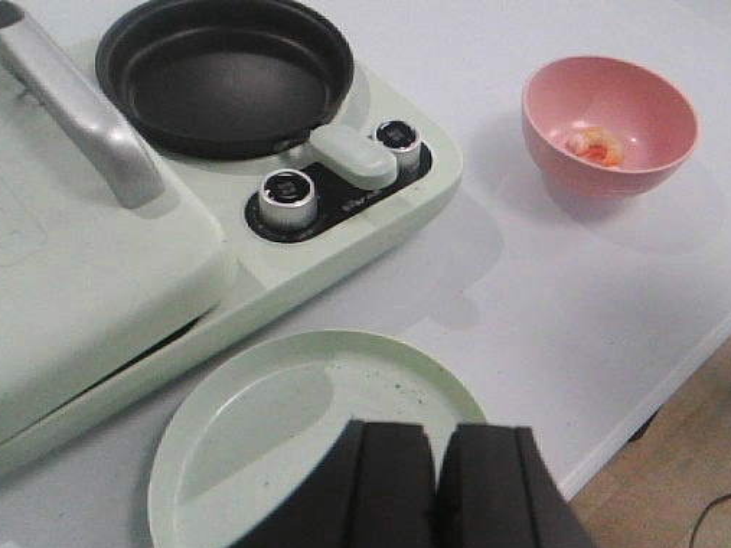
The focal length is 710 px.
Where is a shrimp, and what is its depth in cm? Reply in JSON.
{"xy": [594, 144], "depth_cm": 57.5}
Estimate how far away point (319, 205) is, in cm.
43.5
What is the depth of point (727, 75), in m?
0.678
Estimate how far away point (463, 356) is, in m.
0.459
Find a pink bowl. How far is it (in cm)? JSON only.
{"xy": [581, 93], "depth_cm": 58.0}
